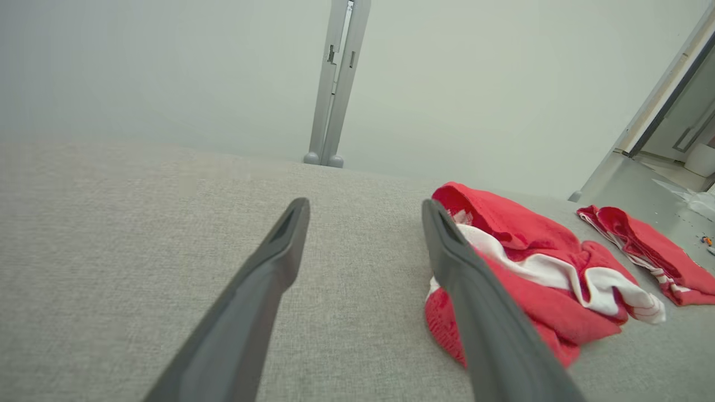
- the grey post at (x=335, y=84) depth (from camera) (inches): 25
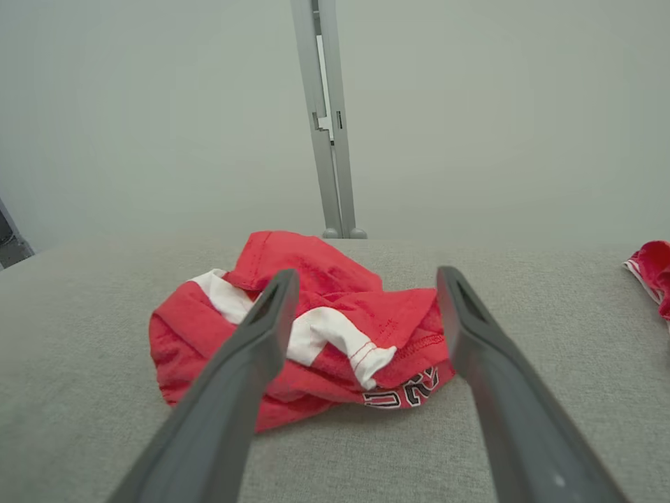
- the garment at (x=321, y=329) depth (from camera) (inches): 8
